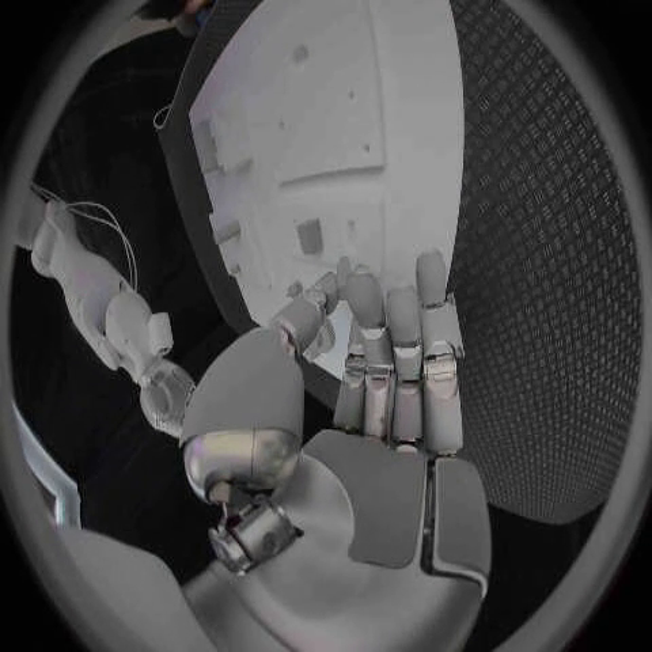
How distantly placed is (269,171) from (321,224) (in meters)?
0.08

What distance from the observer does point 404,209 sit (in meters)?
0.11

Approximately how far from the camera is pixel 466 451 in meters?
0.18

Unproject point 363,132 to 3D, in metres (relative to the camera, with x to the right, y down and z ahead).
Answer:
(0.022, -0.100, 0.092)

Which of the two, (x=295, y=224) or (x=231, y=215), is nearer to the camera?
(x=295, y=224)

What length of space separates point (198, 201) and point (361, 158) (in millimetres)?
415

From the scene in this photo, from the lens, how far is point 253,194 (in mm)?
194

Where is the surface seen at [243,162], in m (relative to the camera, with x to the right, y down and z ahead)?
(-0.096, -0.148, 0.163)

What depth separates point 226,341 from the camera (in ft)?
3.85

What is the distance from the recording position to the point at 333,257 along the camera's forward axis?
0.530 feet

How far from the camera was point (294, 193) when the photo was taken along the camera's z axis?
160 mm

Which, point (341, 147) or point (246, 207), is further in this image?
point (246, 207)

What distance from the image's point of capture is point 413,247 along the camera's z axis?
120 millimetres

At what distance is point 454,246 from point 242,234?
250 mm

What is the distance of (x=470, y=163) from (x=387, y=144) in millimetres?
54

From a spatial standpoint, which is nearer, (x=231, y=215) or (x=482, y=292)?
(x=482, y=292)

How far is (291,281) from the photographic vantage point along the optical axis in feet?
0.77
